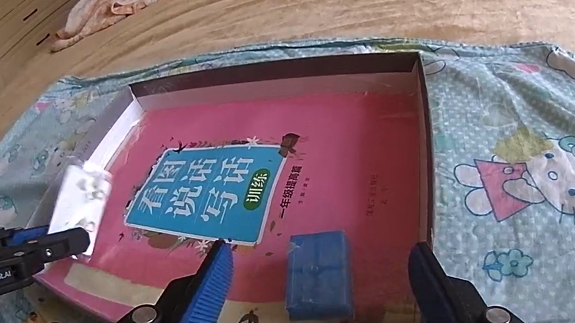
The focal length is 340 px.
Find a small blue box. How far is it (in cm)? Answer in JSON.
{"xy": [318, 275], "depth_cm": 15.3}
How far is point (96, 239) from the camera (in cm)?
22.8
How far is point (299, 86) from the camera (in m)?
0.29
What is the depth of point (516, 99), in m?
0.24
